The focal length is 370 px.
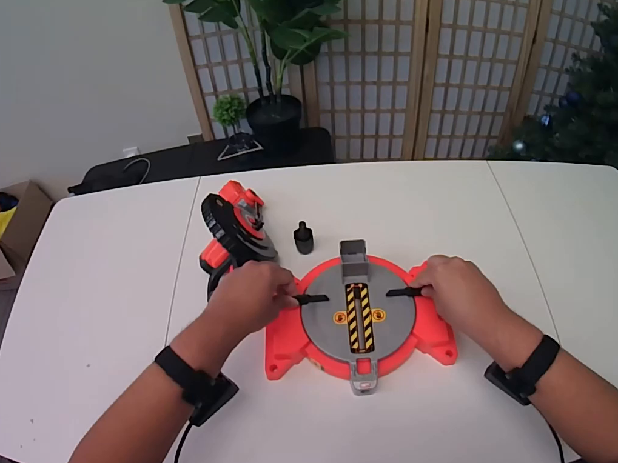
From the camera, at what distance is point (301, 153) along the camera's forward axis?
126.0 centimetres

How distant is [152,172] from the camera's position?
4.173ft

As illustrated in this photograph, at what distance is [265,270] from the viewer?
42.6 cm

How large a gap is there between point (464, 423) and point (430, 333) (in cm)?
13.4

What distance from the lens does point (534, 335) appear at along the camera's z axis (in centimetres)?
33.3

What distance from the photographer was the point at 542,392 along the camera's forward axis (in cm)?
30.5

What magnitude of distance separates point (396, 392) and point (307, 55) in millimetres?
990

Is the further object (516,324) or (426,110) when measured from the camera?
(426,110)

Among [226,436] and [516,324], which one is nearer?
[516,324]

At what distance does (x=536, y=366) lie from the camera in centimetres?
31.2

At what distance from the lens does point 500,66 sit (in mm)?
1135

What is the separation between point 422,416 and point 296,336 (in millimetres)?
197

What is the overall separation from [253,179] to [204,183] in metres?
0.106

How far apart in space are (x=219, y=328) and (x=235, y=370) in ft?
0.496

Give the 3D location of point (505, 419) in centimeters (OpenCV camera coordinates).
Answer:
(26.7, 25.3, 40.7)

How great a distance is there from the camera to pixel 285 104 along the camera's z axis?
1.130m

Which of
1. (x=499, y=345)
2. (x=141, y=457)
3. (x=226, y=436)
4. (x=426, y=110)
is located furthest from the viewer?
(x=426, y=110)

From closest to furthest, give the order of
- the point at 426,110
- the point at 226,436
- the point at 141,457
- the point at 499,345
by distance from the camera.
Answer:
1. the point at 141,457
2. the point at 499,345
3. the point at 226,436
4. the point at 426,110

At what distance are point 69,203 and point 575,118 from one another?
52.31 inches

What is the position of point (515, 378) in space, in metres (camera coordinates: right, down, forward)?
(0.222, 0.156, 0.334)

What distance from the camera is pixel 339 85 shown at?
1225mm

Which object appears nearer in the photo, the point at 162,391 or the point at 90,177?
the point at 162,391

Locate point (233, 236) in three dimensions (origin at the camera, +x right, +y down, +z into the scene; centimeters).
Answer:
(-10.4, 0.6, 50.1)
